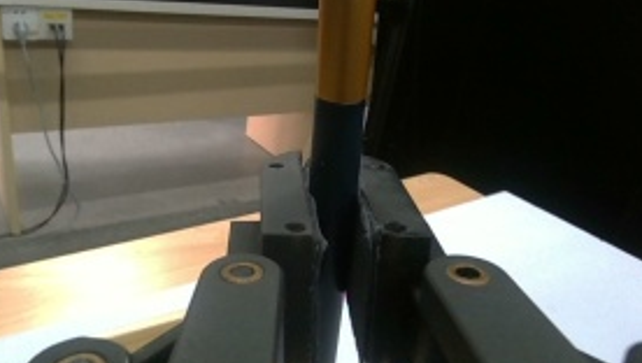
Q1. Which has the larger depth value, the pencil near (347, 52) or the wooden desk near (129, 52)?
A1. The wooden desk.

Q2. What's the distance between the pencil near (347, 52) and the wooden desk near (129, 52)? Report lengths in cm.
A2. 152.7 cm.

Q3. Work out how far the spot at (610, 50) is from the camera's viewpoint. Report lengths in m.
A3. 1.163 m.

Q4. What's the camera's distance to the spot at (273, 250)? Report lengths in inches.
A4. 3.2 in.

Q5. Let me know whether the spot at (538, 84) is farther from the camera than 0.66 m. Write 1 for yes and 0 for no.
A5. 1

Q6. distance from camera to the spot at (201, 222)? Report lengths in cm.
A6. 171.7 cm.

